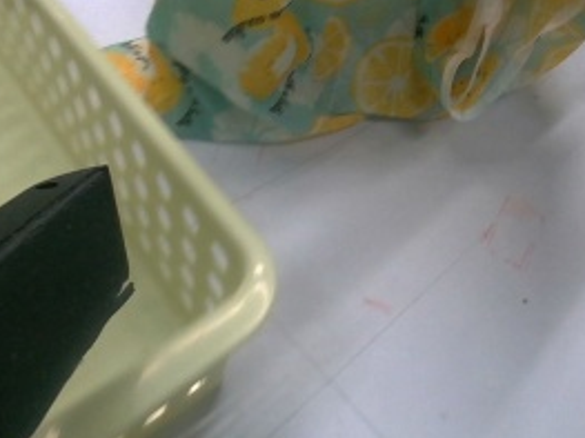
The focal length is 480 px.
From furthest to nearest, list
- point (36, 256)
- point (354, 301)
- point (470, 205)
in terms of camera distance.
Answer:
point (470, 205) → point (354, 301) → point (36, 256)

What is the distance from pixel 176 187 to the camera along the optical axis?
0.477 feet

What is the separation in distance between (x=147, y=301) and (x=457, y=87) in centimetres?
18.5

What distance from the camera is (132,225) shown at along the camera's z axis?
195 millimetres

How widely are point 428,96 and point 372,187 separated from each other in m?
0.068

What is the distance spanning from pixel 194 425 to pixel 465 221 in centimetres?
16.6

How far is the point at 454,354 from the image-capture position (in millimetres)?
204

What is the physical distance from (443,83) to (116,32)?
0.639 feet

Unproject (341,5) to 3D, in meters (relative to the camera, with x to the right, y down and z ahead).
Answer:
(0.023, -0.098, 0.222)

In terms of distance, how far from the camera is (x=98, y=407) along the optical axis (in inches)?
3.91

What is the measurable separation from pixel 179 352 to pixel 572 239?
0.234 m

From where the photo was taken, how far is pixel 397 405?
18.7cm

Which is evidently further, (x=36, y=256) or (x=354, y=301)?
(x=354, y=301)

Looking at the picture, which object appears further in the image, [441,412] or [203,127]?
[203,127]

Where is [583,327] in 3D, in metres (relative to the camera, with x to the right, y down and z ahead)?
(0.141, 0.053, 0.221)

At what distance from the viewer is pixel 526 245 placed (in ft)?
0.813

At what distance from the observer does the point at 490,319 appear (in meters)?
0.217

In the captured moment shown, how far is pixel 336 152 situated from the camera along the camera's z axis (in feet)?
0.879

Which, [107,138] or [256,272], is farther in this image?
[107,138]

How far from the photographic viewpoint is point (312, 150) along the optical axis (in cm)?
26.6

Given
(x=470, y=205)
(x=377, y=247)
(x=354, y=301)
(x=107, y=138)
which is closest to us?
(x=107, y=138)

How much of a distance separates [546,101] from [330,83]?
180 millimetres

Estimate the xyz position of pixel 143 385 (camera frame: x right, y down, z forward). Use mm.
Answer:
(-31, 35, 103)
